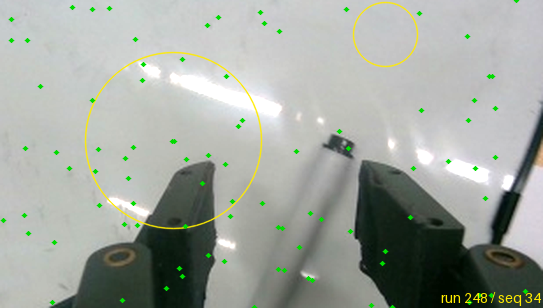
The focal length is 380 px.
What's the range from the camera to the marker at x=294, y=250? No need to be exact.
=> 5 inches, roughly.
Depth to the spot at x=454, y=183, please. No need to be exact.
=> That's 5 inches.
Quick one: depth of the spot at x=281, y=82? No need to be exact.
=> 5 inches.
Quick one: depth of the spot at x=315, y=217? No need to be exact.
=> I'd estimate 5 inches.
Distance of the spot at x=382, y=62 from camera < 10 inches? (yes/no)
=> yes
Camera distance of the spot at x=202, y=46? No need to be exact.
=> The spot at x=202, y=46 sits about 5 inches away.
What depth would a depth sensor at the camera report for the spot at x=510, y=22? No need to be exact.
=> About 5 inches from the camera.
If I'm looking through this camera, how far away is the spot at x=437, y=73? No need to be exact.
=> About 5 inches.
